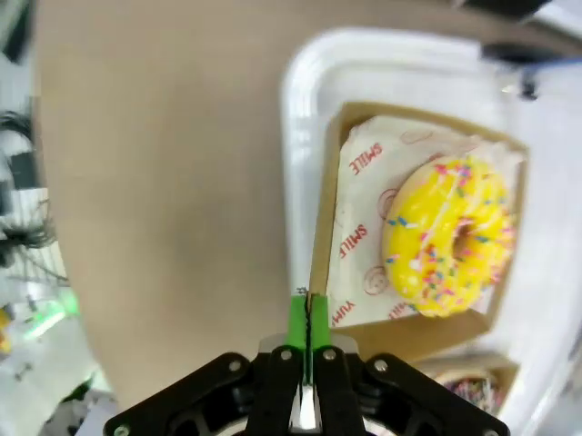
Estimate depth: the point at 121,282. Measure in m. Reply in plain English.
The depth of the point at 121,282 is 0.281 meters.
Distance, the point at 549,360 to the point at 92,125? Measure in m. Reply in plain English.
The point at 549,360 and the point at 92,125 are 0.519 meters apart.
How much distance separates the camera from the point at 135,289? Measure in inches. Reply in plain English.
Looking through the camera, the point at 135,289 is about 11.1 inches away.
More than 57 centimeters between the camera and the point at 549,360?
No
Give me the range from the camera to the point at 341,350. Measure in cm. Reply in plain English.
Relative to the camera, the point at 341,350 sits at a depth of 10.0 centimeters.
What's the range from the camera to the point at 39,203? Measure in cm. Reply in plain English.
The estimated depth of the point at 39,203 from the camera is 41.7 centimeters.
